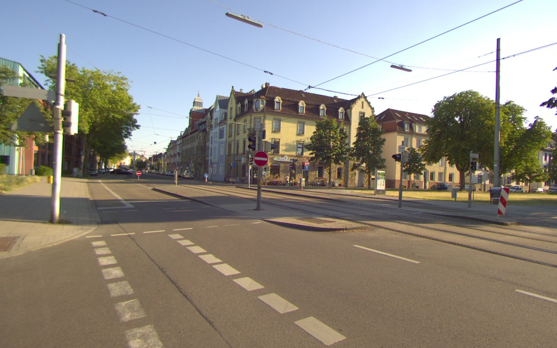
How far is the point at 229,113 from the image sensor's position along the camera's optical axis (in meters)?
59.0

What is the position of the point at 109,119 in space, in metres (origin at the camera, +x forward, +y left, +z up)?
(50.02, 27.78, 8.60)

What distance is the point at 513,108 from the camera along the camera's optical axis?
168 ft

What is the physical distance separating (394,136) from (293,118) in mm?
23554

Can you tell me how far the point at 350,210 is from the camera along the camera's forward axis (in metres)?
12.2

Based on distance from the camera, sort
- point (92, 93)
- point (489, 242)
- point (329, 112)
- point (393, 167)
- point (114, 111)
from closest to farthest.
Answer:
point (489, 242)
point (92, 93)
point (114, 111)
point (329, 112)
point (393, 167)

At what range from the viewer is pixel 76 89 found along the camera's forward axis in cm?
4404

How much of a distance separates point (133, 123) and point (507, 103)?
66.9 meters

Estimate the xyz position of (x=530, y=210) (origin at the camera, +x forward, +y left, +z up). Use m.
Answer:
(16.67, -14.06, -1.94)

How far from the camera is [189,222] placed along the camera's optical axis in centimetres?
825

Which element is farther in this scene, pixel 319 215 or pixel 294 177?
pixel 294 177

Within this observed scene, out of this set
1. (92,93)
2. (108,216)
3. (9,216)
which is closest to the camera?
(9,216)

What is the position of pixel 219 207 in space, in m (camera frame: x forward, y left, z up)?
(11.62, 2.27, -1.22)

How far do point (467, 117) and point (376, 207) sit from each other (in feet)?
140

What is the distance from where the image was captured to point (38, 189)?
1549 centimetres

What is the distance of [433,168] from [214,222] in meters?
68.5

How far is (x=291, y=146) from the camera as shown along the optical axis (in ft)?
169

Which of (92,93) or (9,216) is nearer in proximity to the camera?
(9,216)

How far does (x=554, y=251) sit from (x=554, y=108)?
2139 centimetres

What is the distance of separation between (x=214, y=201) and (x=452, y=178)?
70.4 metres

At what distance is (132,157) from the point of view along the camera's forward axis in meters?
45.4

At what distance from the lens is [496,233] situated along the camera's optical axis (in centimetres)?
824

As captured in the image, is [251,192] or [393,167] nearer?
[251,192]
